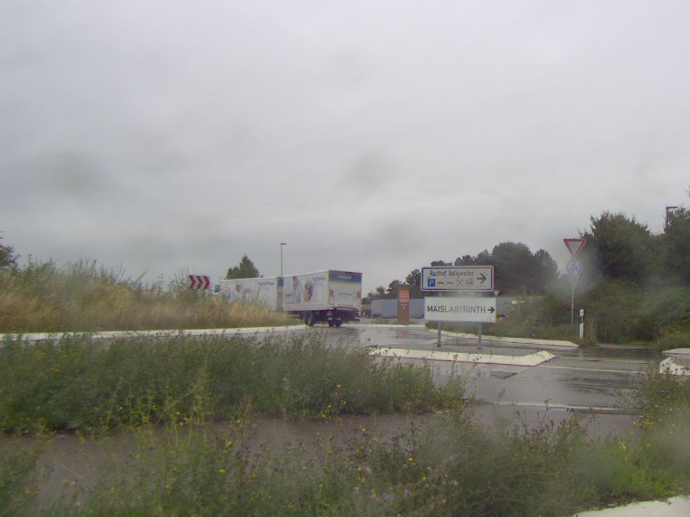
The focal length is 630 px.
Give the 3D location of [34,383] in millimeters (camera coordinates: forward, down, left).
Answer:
(5871, 1104, 2825)

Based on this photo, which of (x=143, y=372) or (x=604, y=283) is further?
(x=604, y=283)

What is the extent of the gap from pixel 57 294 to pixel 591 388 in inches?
722

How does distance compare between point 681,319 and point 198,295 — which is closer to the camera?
point 681,319

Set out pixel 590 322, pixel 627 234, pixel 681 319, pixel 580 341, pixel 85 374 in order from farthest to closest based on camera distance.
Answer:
pixel 627 234, pixel 590 322, pixel 681 319, pixel 580 341, pixel 85 374

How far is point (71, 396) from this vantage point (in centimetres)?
614

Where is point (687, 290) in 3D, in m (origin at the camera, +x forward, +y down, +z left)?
(23.69, 1.20, -13.30)

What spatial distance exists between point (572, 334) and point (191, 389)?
18375 mm

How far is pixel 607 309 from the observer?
2633cm

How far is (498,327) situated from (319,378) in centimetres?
1923

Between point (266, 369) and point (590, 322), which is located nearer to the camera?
point (266, 369)

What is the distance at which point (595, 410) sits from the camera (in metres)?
7.38

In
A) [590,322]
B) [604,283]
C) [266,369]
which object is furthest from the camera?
[604,283]

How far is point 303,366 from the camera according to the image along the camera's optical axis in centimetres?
712

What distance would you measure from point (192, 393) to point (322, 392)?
1.39m

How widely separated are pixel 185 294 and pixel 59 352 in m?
19.3

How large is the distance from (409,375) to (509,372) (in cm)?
675

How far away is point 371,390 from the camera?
713 centimetres

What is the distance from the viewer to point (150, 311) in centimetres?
2250

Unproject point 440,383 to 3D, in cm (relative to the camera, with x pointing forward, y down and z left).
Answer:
(783, 152, -122)

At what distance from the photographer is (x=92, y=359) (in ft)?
21.9

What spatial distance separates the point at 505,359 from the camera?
13601 millimetres

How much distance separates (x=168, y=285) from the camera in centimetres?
2516
